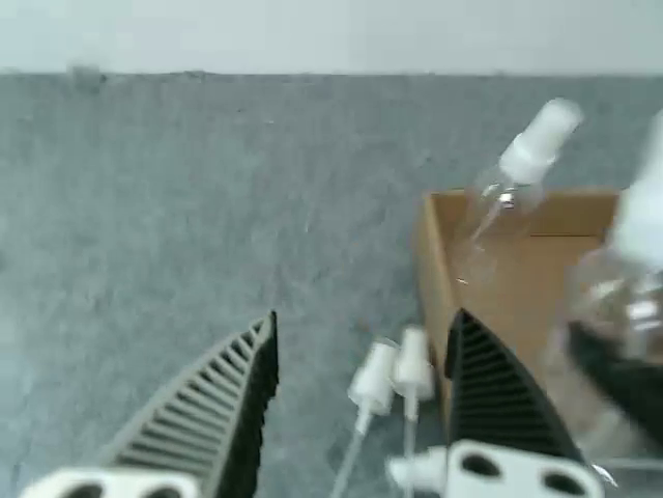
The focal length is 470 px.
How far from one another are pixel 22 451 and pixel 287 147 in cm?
25.7

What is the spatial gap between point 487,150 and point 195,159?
0.23 m

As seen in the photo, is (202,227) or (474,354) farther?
(202,227)

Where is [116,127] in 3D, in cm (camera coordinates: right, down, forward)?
(-17.5, -10.3, 38.3)

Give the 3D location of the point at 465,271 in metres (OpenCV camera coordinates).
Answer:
(0.094, 0.013, 0.324)

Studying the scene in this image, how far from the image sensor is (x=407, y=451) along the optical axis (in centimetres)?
25.4

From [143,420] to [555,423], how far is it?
7.4 centimetres

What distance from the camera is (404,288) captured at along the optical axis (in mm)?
302

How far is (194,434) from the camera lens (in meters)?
0.08

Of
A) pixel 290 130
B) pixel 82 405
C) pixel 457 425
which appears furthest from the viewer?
pixel 290 130

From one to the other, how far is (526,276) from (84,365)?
0.951 feet

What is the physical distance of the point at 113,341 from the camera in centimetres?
28.6

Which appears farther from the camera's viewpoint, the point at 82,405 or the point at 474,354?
the point at 82,405

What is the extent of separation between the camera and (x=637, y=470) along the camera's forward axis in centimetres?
24.9

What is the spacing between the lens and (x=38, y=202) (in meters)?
0.35

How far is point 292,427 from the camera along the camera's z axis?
0.26 meters

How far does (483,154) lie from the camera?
14.31 inches

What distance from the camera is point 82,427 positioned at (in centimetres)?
26.2

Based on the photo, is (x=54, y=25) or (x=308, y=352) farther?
(x=54, y=25)

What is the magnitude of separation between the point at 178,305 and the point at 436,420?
171 millimetres

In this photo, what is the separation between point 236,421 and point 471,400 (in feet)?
0.15

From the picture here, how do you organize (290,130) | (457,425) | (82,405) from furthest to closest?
(290,130), (82,405), (457,425)

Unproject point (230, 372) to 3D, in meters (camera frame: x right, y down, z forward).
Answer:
(-0.021, 0.025, 0.099)
